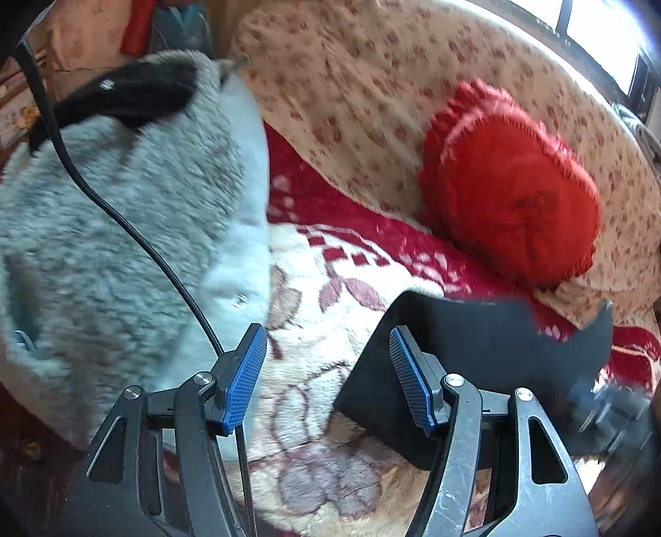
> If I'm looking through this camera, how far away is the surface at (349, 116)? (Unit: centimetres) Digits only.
43
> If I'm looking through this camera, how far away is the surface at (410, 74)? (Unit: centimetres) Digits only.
40
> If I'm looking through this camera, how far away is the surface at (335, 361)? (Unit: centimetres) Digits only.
21
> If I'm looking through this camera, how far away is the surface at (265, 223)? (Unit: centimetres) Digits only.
27
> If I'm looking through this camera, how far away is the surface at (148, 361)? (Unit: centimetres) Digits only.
14
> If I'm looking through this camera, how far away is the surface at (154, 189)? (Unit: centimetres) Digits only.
16
